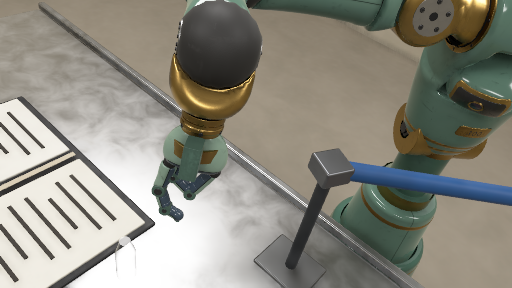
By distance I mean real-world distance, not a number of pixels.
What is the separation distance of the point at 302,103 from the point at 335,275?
1856 mm

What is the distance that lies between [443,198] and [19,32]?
1.935 meters

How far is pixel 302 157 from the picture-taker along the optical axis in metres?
2.161

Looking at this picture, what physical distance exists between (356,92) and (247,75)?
97.43 inches

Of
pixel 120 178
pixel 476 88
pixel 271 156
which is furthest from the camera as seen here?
pixel 271 156

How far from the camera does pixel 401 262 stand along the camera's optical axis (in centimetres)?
99.2

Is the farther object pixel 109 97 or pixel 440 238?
pixel 440 238

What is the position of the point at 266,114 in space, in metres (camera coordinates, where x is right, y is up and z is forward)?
(0.059, 0.165, 2.371)

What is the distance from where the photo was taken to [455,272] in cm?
179.7

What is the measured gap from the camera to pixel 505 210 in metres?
2.132

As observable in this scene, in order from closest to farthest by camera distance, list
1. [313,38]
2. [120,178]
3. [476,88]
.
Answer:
1. [476,88]
2. [120,178]
3. [313,38]

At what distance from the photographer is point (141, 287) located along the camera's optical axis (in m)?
0.642

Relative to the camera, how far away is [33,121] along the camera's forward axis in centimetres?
84.1

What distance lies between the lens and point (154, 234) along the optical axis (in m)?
0.714

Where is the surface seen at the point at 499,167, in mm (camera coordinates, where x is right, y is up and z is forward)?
(1366, -132, 2383)

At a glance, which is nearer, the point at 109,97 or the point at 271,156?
the point at 109,97

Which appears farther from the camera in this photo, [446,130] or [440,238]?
[440,238]

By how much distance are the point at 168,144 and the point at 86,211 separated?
1.358 ft

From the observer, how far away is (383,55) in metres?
3.134

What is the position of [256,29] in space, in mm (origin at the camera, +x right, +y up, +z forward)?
(0, 85, 317)

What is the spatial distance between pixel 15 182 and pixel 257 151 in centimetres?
147.1

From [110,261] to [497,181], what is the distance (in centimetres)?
223.1

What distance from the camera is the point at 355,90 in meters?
2.714
